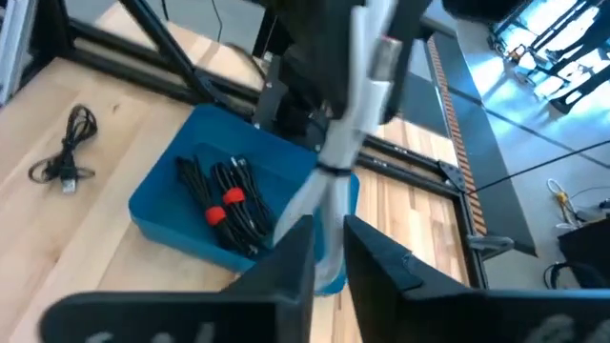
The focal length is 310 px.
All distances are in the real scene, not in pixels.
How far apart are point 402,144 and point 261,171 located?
1.066 feet

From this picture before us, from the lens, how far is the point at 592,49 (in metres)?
3.372

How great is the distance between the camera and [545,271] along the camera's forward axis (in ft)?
6.537

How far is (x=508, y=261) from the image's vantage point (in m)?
1.912

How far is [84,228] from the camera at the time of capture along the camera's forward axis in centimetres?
34.8

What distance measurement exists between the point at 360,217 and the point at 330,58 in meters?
0.415

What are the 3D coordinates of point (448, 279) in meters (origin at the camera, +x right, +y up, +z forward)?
(0.030, -0.022, 0.064)

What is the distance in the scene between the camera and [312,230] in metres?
0.091

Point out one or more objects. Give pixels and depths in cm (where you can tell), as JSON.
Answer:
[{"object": "blue bin", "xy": [153, 204], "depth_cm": 38.3}, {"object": "black cables", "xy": [224, 204]}]

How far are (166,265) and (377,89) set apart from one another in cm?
33.5

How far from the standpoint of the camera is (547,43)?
3.650 meters

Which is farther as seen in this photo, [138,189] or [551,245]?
[551,245]

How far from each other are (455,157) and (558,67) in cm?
418.2

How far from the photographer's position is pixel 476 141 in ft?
8.285

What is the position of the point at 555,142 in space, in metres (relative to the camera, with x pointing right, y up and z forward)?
(2.520, 0.315, 3.082)

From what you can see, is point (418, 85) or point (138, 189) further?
point (418, 85)

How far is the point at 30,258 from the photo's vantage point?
12.40 inches

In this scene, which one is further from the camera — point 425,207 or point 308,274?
point 425,207
